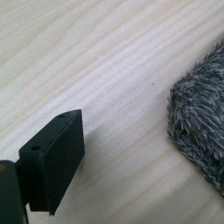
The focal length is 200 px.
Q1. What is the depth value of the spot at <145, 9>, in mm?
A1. Looks like 140 mm.

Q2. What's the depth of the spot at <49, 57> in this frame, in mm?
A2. The spot at <49, 57> sits about 133 mm away.

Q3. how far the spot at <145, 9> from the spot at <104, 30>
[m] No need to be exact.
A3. They're about 0.03 m apart.

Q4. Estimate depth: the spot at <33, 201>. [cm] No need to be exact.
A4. I'd estimate 7 cm.

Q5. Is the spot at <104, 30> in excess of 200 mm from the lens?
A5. no

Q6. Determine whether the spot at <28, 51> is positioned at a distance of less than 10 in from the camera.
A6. yes

